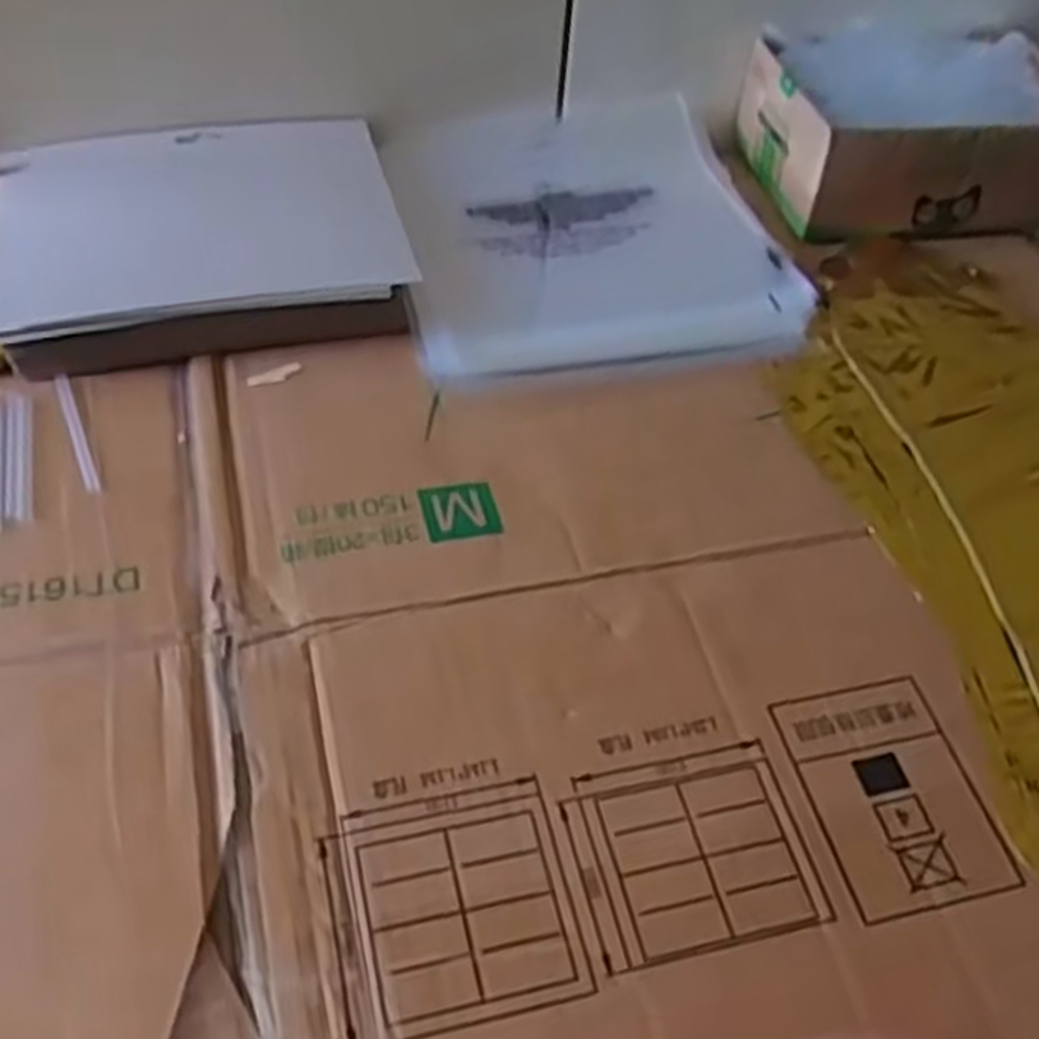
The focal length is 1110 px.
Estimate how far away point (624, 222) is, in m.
0.65
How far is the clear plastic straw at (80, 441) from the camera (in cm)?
51.4
